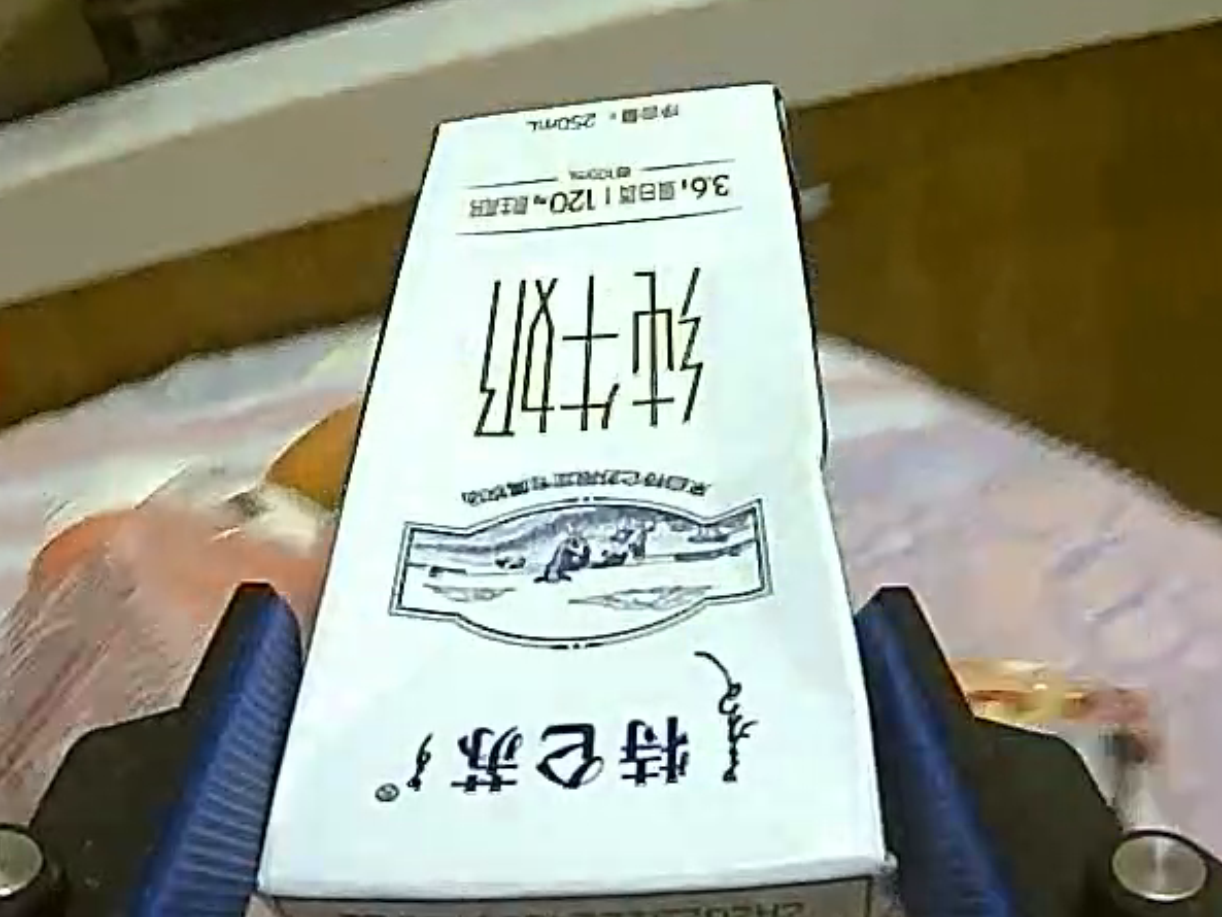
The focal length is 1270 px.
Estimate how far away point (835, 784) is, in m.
0.094
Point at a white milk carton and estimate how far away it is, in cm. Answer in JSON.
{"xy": [582, 746], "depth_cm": 10.1}
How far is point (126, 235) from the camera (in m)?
0.484
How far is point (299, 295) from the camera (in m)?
0.515
